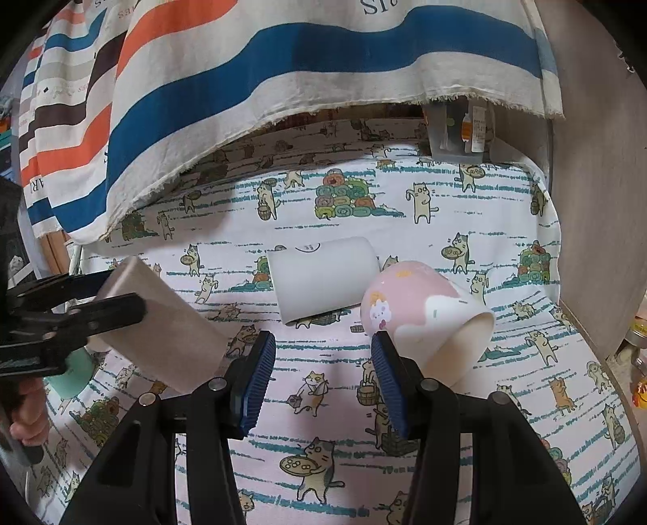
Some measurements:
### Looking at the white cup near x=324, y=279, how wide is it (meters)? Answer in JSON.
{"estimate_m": 0.070}

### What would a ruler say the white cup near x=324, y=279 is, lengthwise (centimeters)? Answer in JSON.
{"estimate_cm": 10.8}

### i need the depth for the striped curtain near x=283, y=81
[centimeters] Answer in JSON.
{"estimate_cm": 18.1}

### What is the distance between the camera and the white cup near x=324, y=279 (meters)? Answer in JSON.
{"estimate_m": 0.238}

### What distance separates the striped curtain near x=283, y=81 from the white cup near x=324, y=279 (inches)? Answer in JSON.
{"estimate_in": 7.8}

